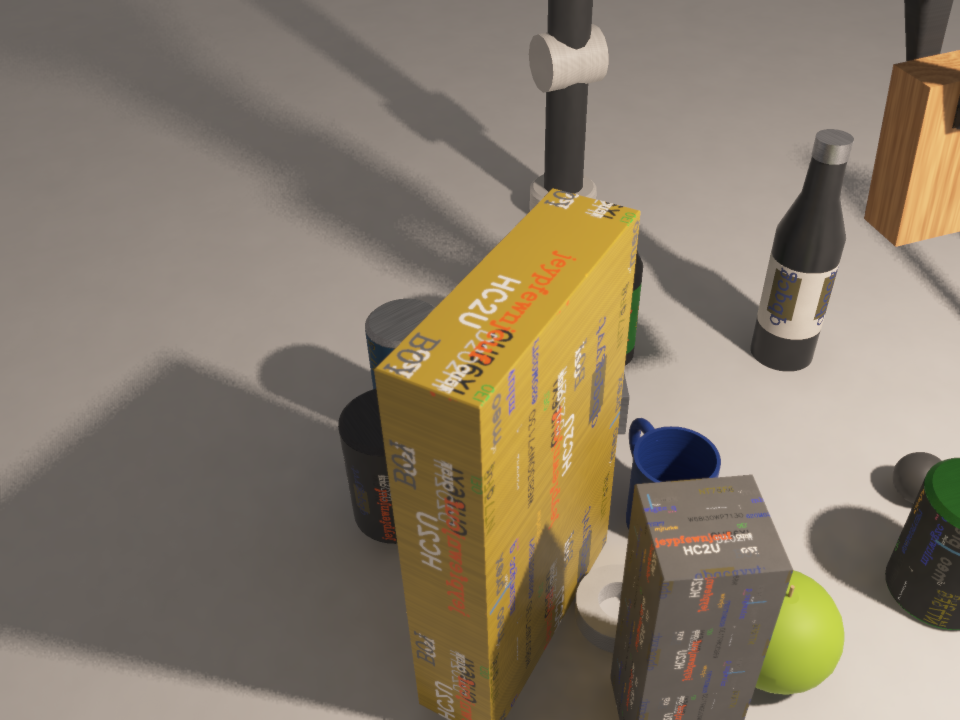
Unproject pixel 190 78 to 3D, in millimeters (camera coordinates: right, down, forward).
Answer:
(-463, -450, 1445)

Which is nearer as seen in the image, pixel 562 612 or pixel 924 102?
pixel 924 102

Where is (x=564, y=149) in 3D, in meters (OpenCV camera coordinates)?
(0.096, -0.240, 1.030)

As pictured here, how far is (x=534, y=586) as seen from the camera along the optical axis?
0.572 meters

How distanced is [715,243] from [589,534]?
19.80 inches

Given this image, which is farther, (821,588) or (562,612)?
(562,612)

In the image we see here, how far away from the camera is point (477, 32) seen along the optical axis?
1563mm

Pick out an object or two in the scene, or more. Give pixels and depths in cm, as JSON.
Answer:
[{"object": "box", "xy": [508, 448], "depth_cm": 45.0}]

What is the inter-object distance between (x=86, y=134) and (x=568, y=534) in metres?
1.035

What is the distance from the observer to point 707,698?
20.96 inches

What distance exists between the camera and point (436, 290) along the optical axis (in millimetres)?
989

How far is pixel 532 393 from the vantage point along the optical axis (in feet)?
1.496

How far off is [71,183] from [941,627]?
1.112 metres

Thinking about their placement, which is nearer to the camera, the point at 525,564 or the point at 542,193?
the point at 525,564

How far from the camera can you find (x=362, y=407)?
689mm

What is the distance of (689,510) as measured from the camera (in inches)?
19.12

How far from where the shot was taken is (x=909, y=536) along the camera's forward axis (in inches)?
25.24

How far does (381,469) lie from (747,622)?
0.289m
